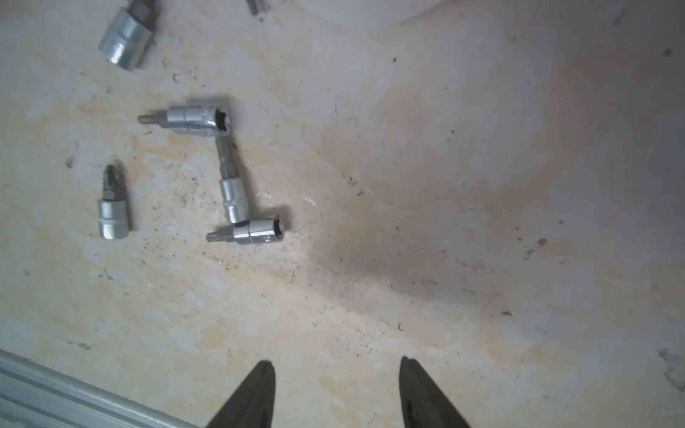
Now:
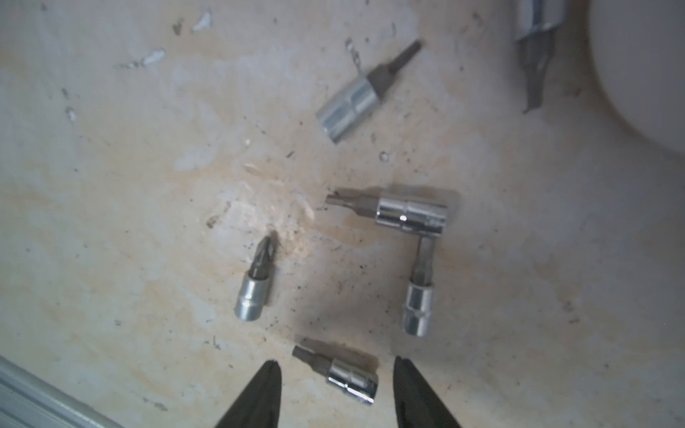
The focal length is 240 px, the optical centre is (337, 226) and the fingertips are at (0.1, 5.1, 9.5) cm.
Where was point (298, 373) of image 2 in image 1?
[179, 288]
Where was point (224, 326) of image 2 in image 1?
[110, 257]
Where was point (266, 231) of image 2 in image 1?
[112, 161]
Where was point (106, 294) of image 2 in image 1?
[9, 247]
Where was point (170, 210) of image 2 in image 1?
[35, 159]
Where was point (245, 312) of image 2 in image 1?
[109, 232]
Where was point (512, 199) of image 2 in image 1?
[279, 96]
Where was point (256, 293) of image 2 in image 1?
[112, 213]
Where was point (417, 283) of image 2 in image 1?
[223, 178]
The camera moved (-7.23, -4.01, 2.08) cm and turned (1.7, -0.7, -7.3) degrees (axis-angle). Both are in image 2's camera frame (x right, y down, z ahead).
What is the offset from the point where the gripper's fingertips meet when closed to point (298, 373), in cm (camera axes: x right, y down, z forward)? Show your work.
Same point in image 1: (179, 288)
Lens distortion: small
Without the rotation = (179, 288) rotated by (-1.7, 0.7, 7.3) degrees = (175, 275)
Shift in x = 175 - 298 = -123 px
Pixels from centre = 175 - 337 = -162 px
Depth = (focal length * move right - pixels from centre * move ahead) / shift = (240 * (-7.23) - (-162) * 2.08) / (-123) = (-1735.2 - (-336.96)) / (-123) = -1398.24 / (-123) = 11.4 cm
Right of the camera ≈ -1.9 cm
Down from the camera ≈ 6.5 cm
From the fingertips = (right, down, depth) - fingertips = (-1.9, 6.5, 11.4) - (0.1, 5.1, 9.5) = (-2.0, 1.4, 1.9) cm
Would the fingertips close on that exact spot? no
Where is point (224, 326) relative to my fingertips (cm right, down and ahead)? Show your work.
Same point in image 1: (110, 257)
Lens distortion: small
Without the rotation = (110, 257) rotated by (-1.7, 0.7, 7.3) degrees = (112, 235)
Shift in x = 112 - 224 = -112 px
Pixels from centre = 112 - 337 = -225 px
Depth = (focal length * move right - pixels from centre * move ahead) / shift = (240 * (-7.23) - (-225) * 2.08) / (-112) = (-1735.2 - (-468)) / (-112) = -1267.2 / (-112) = 11.3 cm
Right of the camera ≈ -5.3 cm
Down from the camera ≈ 4.4 cm
From the fingertips = (right, down, depth) - fingertips = (-5.3, 4.4, 11.3) - (0.1, 5.1, 9.5) = (-5.4, -0.7, 1.8) cm
Would the fingertips close on that exact spot? no
